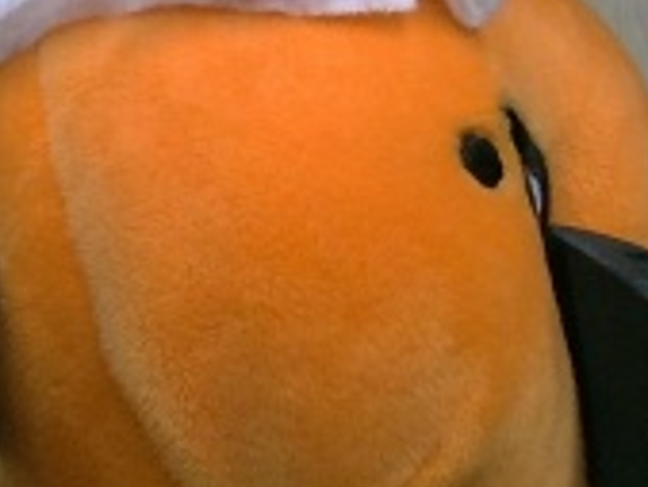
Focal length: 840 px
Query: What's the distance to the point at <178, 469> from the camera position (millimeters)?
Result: Roughly 70 millimeters from the viewpoint.
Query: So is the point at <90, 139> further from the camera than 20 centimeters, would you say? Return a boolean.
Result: false
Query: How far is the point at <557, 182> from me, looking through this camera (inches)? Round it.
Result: Close to 4 inches.
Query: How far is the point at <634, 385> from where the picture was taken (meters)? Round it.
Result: Approximately 0.08 meters.
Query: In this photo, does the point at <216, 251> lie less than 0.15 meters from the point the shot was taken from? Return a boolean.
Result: true
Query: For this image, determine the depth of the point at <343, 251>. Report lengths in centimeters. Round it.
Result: The camera is 7 centimeters from the point at <343, 251>.
